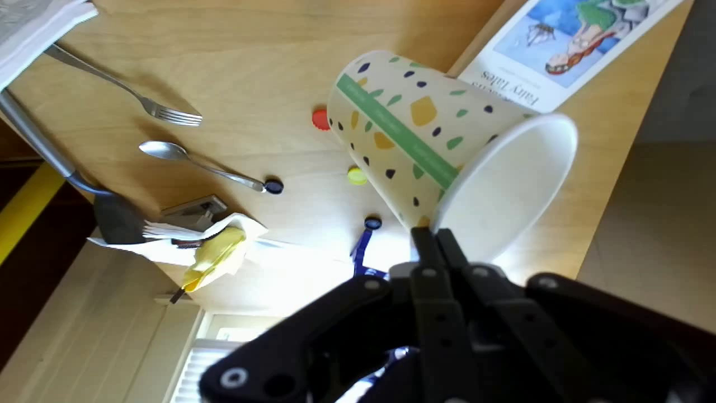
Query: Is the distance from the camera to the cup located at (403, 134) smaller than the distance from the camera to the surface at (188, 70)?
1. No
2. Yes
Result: 2. Yes
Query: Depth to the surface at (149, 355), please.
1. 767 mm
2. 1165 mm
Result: 2. 1165 mm
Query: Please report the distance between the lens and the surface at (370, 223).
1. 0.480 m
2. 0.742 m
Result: 2. 0.742 m
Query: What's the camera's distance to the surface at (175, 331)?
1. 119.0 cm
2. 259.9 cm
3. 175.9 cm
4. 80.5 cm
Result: 1. 119.0 cm
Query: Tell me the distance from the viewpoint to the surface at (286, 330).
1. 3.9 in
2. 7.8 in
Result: 1. 3.9 in
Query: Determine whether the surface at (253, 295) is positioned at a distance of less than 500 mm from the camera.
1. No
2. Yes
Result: 1. No
